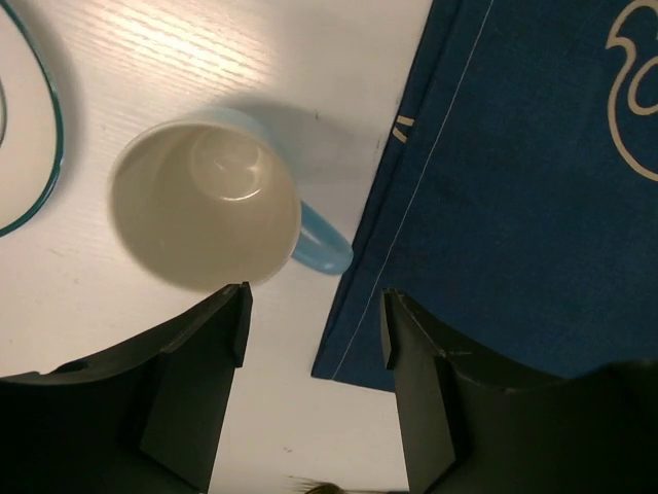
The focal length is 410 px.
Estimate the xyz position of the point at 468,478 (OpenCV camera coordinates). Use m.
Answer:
(0.024, 0.039, 0.069)

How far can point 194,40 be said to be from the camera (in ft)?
0.767

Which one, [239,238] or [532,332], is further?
[532,332]

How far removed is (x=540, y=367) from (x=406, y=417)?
317 mm

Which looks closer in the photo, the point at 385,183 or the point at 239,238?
the point at 239,238

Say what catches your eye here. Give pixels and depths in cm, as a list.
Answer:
- mug (200,202): 26.0 cm

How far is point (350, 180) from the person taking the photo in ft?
0.917

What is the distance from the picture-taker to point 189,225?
22.7 centimetres

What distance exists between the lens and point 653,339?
0.368 metres

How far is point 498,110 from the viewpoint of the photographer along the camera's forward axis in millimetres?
266

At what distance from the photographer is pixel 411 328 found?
0.104m

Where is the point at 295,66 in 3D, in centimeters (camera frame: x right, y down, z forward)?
(-2.0, -11.2, 24.5)

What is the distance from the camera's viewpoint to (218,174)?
0.269 metres

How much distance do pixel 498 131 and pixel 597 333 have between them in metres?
0.218

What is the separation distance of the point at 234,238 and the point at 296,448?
0.254 m

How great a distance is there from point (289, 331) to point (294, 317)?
0.015 m

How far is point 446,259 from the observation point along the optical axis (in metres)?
0.311
